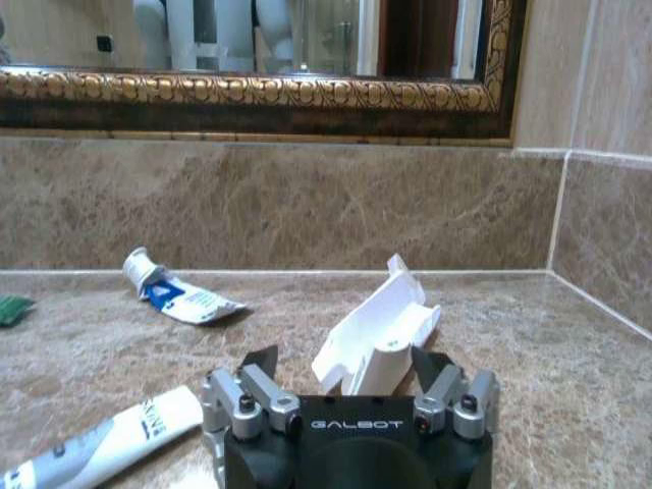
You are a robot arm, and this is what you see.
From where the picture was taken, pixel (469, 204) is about 0.421 metres away.
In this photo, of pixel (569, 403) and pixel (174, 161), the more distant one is pixel (174, 161).
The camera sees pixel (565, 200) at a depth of 0.415 metres.
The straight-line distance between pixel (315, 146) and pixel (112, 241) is 0.264 metres.
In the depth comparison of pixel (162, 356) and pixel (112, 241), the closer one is pixel (162, 356).
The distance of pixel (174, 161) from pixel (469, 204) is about 0.364 metres.
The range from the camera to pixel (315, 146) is 0.396 metres.
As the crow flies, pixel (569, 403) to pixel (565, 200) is 0.253 metres.
